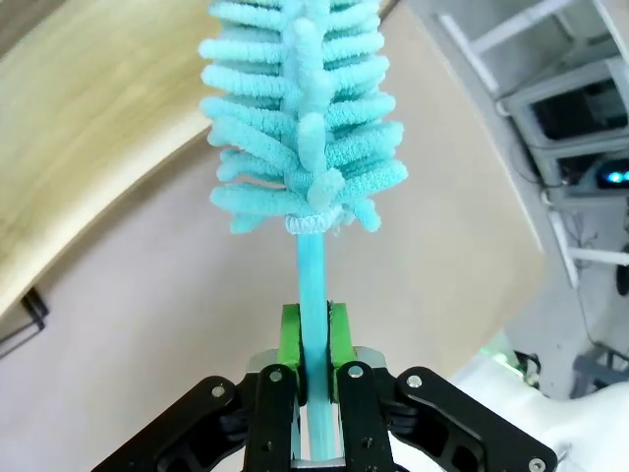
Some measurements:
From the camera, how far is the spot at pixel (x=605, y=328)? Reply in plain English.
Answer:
The depth of the spot at pixel (x=605, y=328) is 177.5 centimetres.
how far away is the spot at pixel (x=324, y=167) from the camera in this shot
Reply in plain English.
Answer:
The camera is separated from the spot at pixel (x=324, y=167) by 10.2 centimetres.
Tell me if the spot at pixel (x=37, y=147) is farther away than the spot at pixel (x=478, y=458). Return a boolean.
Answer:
true
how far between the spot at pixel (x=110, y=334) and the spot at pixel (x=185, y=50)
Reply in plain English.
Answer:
Taking depth into account, the spot at pixel (x=110, y=334) and the spot at pixel (x=185, y=50) are 30.8 centimetres apart.
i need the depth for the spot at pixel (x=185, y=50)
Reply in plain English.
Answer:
The z-distance from the camera to the spot at pixel (x=185, y=50) is 19.9 centimetres.
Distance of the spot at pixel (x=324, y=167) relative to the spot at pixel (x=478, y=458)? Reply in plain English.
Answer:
The real-world distance between the spot at pixel (x=478, y=458) and the spot at pixel (x=324, y=167) is approximately 9.2 centimetres.
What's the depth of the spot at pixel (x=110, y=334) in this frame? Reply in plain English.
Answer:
Relative to the camera, the spot at pixel (x=110, y=334) sits at a depth of 34.6 centimetres.
